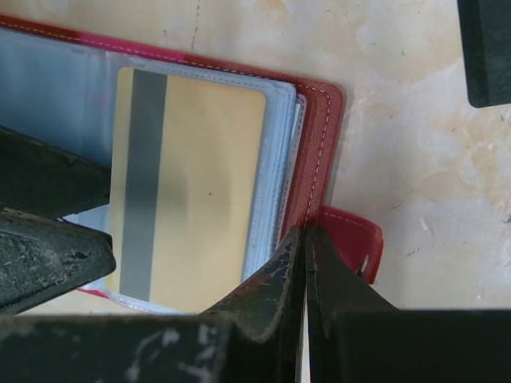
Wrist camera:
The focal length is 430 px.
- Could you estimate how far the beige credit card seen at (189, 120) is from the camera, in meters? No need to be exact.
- About 0.15 m.
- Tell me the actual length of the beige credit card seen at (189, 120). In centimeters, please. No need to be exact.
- I'd say 8 cm.
